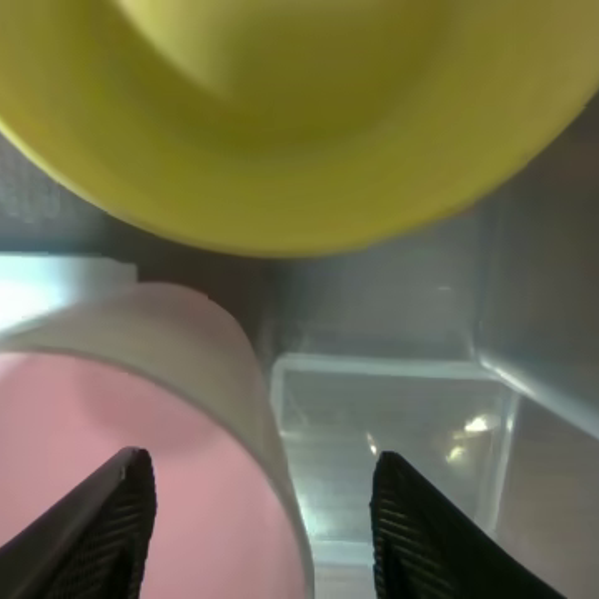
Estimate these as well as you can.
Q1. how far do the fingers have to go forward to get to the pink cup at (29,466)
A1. 0.038 m

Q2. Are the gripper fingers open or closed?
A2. The gripper fingers are open.

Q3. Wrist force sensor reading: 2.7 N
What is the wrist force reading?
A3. 2.7 N

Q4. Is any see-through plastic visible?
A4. Yes, there is.

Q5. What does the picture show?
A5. A close-up of a yellow round object, a pink round object and a clear plastic container, with two dark gripper fingers at the bottom edge.

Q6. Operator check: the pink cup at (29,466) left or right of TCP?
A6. left

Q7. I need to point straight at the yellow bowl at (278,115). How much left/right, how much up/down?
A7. right: 0.005 m, up: 0.056 m

